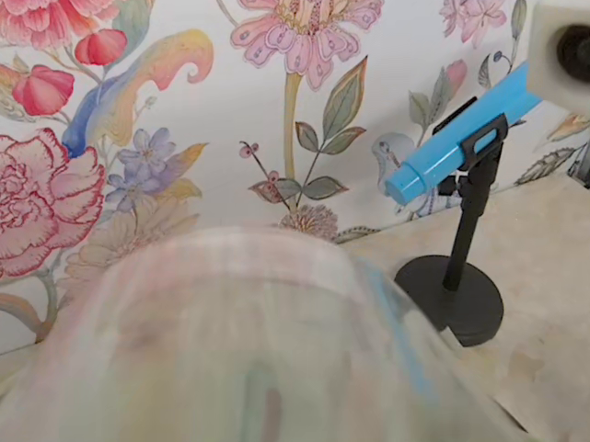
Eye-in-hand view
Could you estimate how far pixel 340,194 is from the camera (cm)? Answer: 68.3 cm or so.
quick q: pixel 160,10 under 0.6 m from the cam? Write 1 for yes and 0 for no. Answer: 1
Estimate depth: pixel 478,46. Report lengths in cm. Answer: Close to 66.6 cm.
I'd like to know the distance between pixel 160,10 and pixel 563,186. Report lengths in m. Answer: Estimated: 0.613 m.
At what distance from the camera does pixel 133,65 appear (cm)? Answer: Looks like 47.9 cm.
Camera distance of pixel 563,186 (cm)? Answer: Approximately 85.5 cm.
